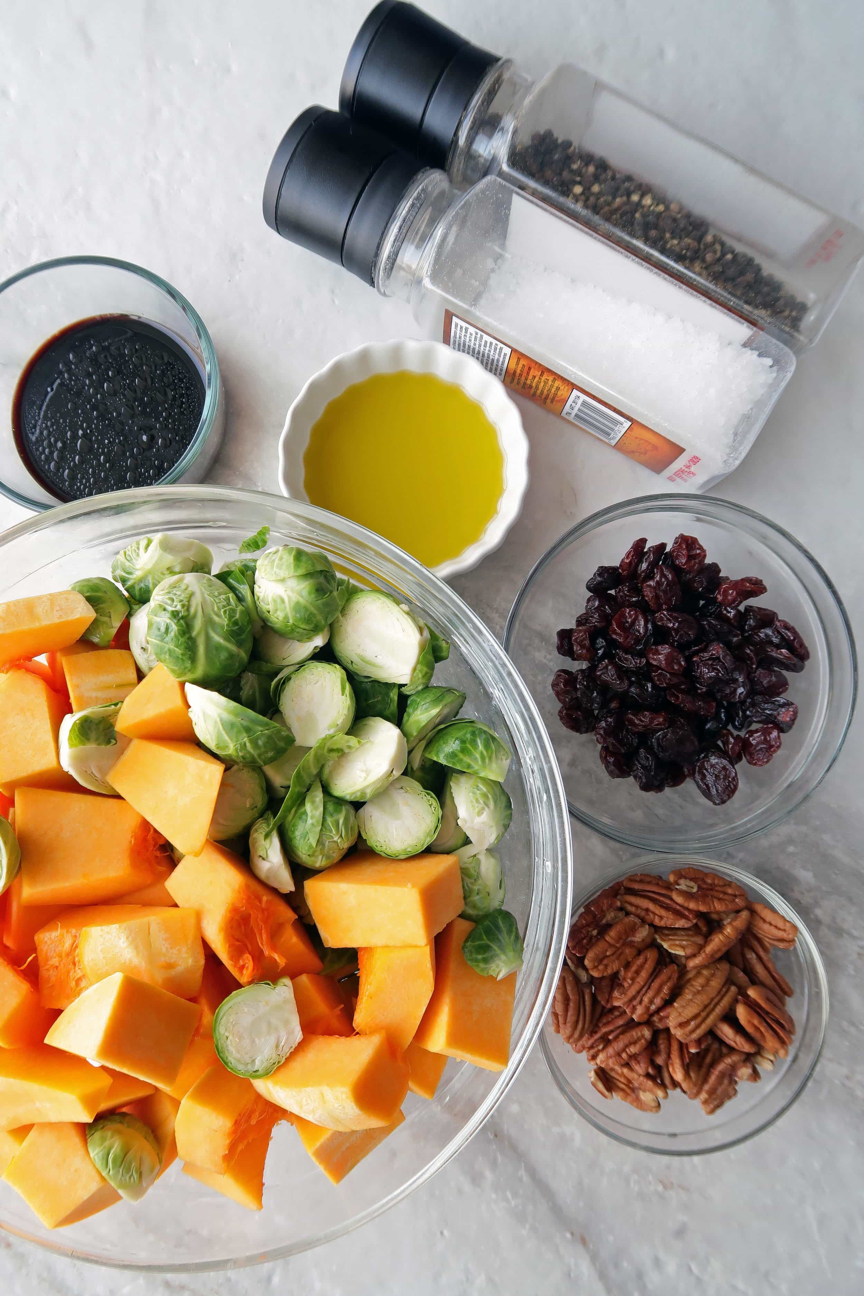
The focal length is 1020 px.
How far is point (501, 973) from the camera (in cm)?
28.4
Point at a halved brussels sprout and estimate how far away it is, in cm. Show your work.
Location: (198, 629)
Opposite edges: (166, 580), (231, 677)
Span in the image = √((231 - 166)² + (677 - 580)²) = 117 px
Physical span ≈ 3.1 cm
Distance = focal length × physical span / span in the image = 1020 × 3.1 / 117 = 27.0 cm
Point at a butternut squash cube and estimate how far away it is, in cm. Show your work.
Location: (119, 950)
Opposite edges: (36, 957), (201, 942)
Span in the image = √((201 - 36)² + (957 - 942)²) = 166 px
Physical span ≈ 4.2 cm
Distance = focal length × physical span / span in the image = 1020 × 4.2 / 166 = 25.8 cm
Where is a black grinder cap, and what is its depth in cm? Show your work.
Location: (336, 188)
Opposite edges: (313, 106), (364, 281)
Span in the image = √((364 - 313)² + (281 - 106)²) = 182 px
Physical span ≈ 6.2 cm
Distance = focal length × physical span / span in the image = 1020 × 6.2 / 182 = 34.7 cm
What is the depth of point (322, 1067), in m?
0.258
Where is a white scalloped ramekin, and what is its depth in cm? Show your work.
Location: (447, 373)
Opposite edges: (307, 384), (527, 469)
Span in the image = √((527 - 307)² + (469 - 384)²) = 236 px
Physical span ≈ 8.6 cm
Distance = focal length × physical span / span in the image = 1020 × 8.6 / 236 = 37.2 cm
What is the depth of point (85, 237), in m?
0.400
